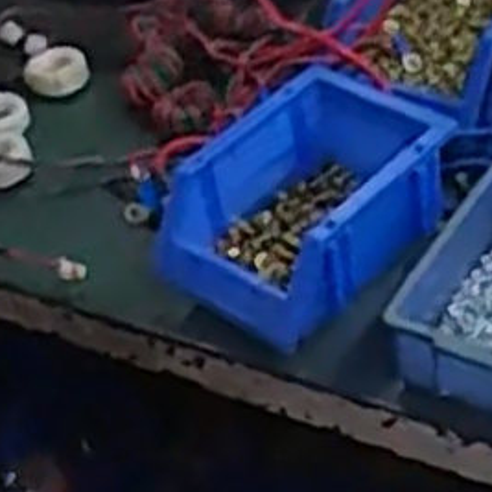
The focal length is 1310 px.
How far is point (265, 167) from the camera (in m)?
0.714
